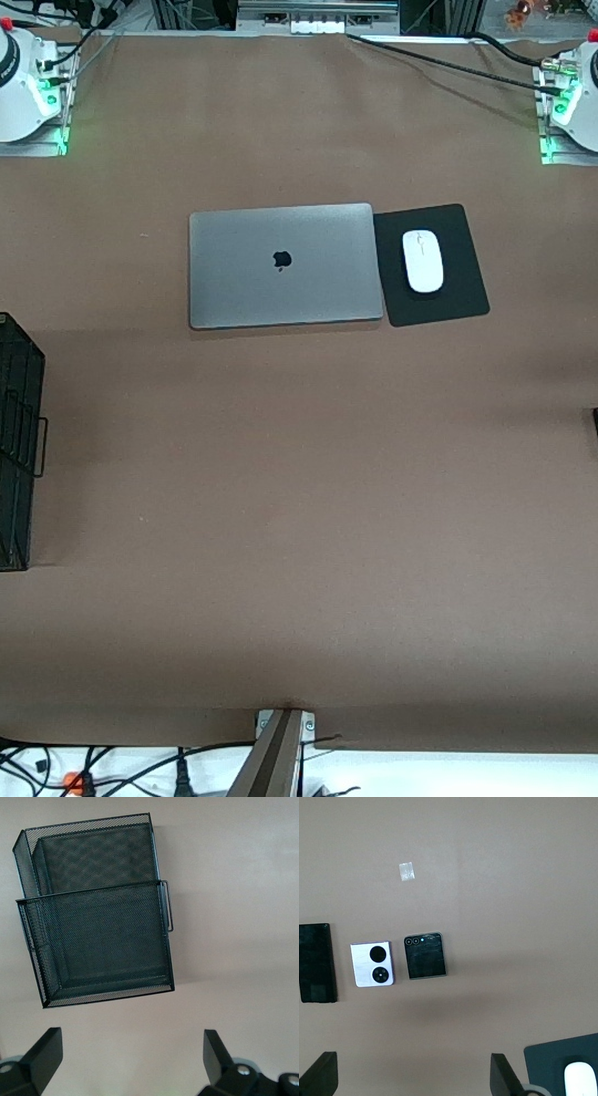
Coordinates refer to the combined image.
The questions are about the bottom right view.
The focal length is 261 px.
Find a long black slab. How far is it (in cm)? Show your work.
Location: (316, 963)
Edges: (310, 923), (319, 1003)
Size in the image = sqrt((319 - 310)^2 + (1003 - 923)^2) = 81 px
True size ≈ 15.5 cm
Distance = focal length * true size / size in the image = 261 * 15.5 / 81 = 49.9 cm
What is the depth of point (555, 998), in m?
0.494
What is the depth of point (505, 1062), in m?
0.135
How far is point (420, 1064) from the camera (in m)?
0.534
